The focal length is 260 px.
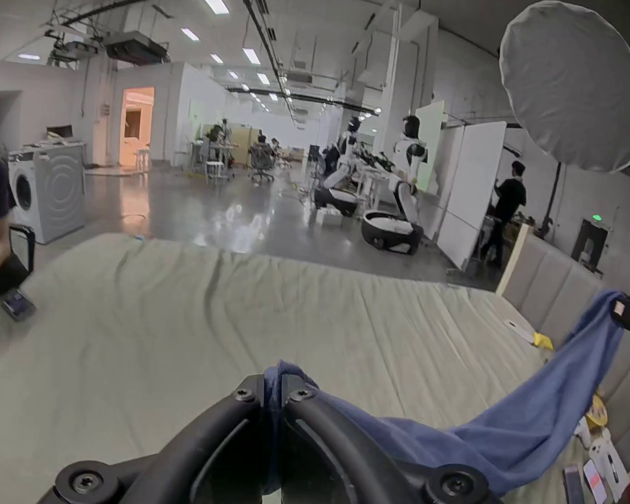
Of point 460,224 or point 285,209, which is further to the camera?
point 285,209

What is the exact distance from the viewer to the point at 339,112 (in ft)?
20.36

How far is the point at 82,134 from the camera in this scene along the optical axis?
437.8 centimetres

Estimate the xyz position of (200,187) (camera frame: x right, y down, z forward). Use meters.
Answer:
(-2.054, -1.201, 4.320)

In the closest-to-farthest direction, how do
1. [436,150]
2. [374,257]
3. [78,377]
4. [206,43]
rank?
[78,377] < [374,257] < [436,150] < [206,43]

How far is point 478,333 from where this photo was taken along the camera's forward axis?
2.570 feet

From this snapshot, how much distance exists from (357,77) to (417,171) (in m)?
5.15

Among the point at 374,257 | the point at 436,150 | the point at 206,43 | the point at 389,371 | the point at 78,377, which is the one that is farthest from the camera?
the point at 206,43

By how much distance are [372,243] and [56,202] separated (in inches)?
128.46

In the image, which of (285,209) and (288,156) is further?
(288,156)

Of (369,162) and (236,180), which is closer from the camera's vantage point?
(369,162)

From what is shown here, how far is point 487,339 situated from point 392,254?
2.17 m

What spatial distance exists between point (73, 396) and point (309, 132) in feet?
22.89

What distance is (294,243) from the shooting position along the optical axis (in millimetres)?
2677

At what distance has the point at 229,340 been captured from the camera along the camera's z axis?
1.766ft

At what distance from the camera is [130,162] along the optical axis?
5467 millimetres

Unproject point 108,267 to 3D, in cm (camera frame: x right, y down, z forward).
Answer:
(-66.9, 4.5, 65.9)

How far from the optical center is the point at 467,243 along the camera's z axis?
2710 mm

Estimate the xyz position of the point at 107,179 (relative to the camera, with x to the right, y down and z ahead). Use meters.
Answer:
(-4.271, -1.630, 4.116)

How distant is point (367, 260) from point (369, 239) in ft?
1.59

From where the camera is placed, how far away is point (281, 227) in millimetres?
3098

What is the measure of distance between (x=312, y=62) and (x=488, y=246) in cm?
637.1

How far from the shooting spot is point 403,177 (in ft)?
8.83
